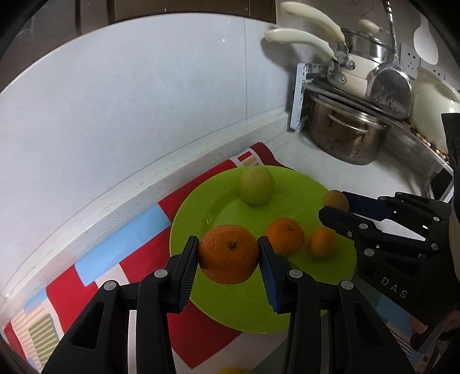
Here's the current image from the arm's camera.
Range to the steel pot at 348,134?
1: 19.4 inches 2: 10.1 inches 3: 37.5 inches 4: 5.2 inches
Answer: 2
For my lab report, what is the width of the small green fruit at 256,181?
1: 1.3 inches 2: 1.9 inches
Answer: 2
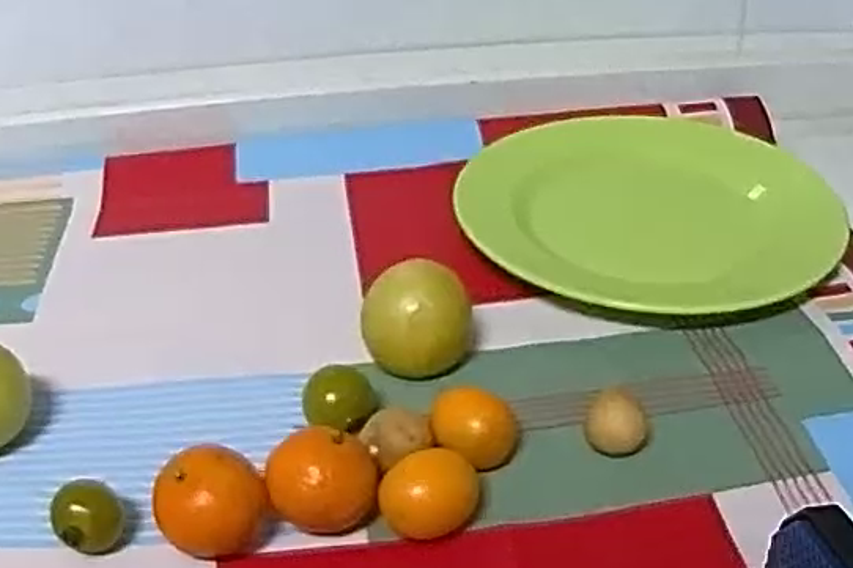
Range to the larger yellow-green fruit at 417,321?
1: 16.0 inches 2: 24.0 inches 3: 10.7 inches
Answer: 1
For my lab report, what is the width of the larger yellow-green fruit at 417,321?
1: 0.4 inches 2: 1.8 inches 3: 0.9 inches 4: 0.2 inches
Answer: 2
